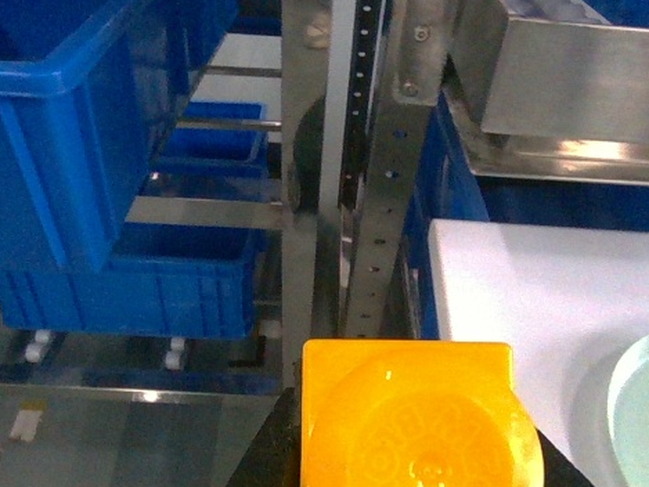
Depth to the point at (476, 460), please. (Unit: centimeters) ~6.6 cm
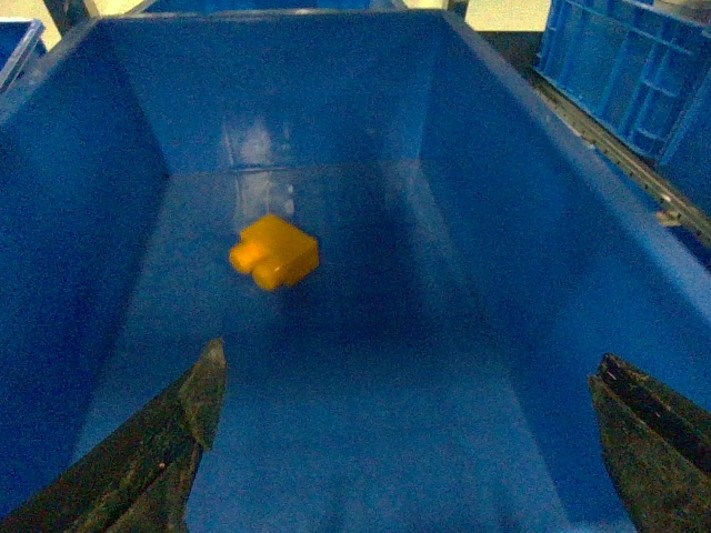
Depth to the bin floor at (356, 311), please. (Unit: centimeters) ~38.4 cm
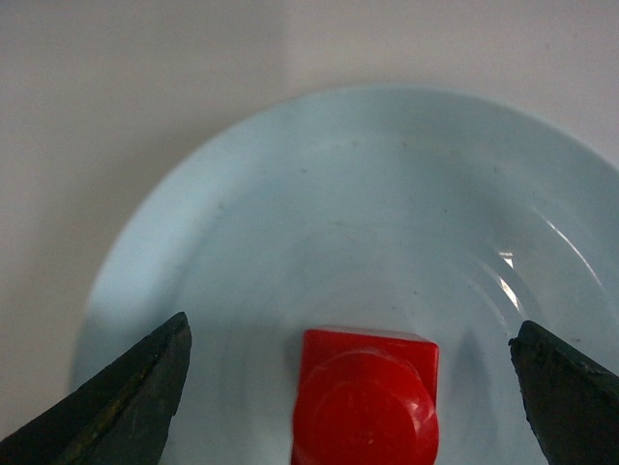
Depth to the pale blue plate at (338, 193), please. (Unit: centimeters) ~13.5 cm
